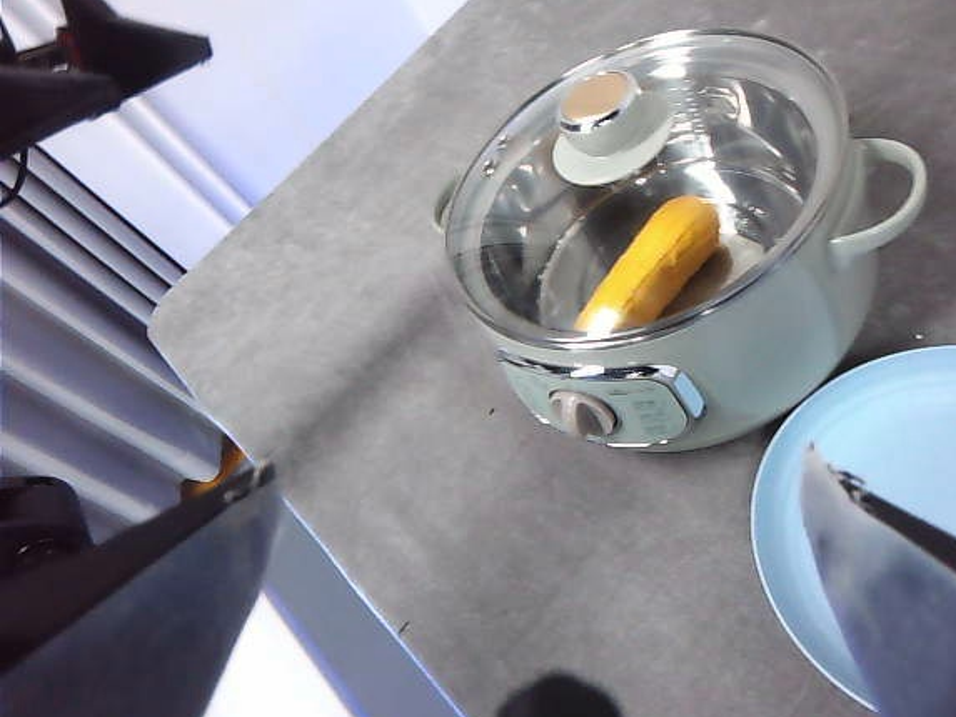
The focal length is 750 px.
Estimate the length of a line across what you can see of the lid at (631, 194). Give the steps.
Actual size ≈ 23.4 cm
Edge pixels: (461, 279), (838, 91)
Apparent size = √((838 - 461)² + (279 - 91)²) = 421 px
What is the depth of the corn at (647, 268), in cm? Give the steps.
Actual size ≈ 4.3 cm
Edge pixels: (624, 250), (677, 292)
Apparent size = √((677 - 624)² + (292 - 250)²) = 68 px
Depth = focal length · actual size / apparent size = 750 · 4.3 / 68 = 47.4 cm
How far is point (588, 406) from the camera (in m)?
0.404
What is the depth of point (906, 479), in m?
0.407
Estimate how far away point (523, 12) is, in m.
0.893
